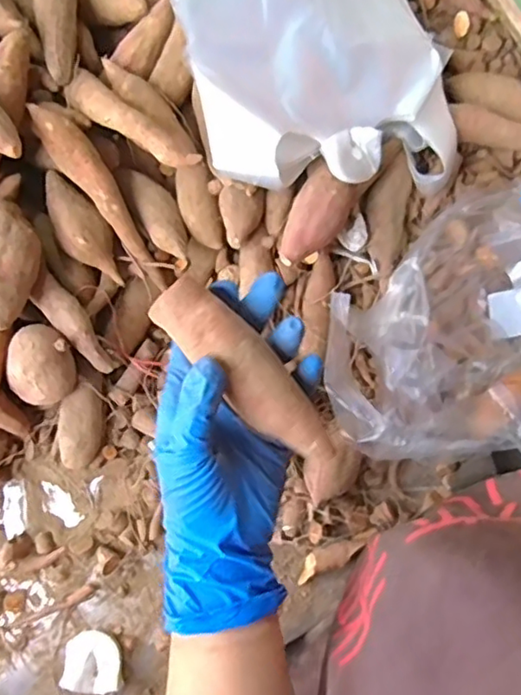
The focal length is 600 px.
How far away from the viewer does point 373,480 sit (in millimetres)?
492

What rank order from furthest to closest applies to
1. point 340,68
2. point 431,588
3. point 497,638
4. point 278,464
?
point 340,68 → point 278,464 → point 431,588 → point 497,638

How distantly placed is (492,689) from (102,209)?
15.50 inches

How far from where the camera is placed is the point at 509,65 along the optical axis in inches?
22.50

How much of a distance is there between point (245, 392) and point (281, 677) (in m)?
0.152

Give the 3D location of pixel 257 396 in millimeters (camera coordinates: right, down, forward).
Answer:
(-2, 26, 317)

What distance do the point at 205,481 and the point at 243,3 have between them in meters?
0.339

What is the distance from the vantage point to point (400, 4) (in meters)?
0.523

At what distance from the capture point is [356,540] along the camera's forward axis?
1.571ft

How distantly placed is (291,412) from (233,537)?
7.4 centimetres

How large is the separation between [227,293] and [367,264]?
19.6cm

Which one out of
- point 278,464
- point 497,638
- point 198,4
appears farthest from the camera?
point 198,4

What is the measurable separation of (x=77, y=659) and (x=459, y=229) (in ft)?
1.520

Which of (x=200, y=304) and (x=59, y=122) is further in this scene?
(x=59, y=122)

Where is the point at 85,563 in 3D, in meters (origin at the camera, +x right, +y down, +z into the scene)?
(-0.142, 0.174, 0.482)

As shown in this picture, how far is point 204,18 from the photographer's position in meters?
0.418

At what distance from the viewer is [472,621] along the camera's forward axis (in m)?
0.233

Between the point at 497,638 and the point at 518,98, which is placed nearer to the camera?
the point at 497,638

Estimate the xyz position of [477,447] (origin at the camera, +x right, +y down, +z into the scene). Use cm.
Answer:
(15.7, 7.3, 44.0)

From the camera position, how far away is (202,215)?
47.3 centimetres

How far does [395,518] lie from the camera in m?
0.483

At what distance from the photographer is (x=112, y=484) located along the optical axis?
0.500 metres

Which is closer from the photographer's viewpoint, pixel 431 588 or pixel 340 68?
pixel 431 588
